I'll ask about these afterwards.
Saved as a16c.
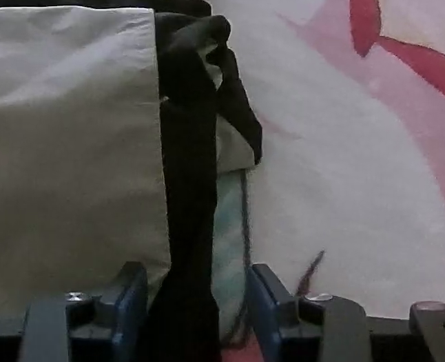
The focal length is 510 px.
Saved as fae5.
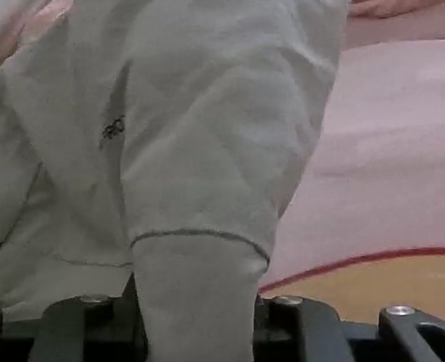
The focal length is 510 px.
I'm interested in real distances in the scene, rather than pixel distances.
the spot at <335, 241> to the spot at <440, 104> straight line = 15.7 cm
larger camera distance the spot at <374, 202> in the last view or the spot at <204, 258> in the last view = The spot at <374, 202> in the last view
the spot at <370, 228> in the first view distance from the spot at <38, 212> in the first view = 10.7 cm
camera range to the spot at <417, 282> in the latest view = 25.4 cm
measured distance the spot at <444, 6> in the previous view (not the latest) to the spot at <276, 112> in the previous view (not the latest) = 16.1 cm
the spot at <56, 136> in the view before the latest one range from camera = 15.7 cm
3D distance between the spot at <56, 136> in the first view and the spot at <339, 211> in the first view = 9.7 cm
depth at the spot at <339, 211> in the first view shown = 17.5 cm
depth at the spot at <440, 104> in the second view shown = 36.9 cm
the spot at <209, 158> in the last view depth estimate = 10.9 cm
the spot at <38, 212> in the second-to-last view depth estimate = 14.9 cm
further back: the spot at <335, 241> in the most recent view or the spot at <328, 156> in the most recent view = The spot at <328, 156> in the most recent view
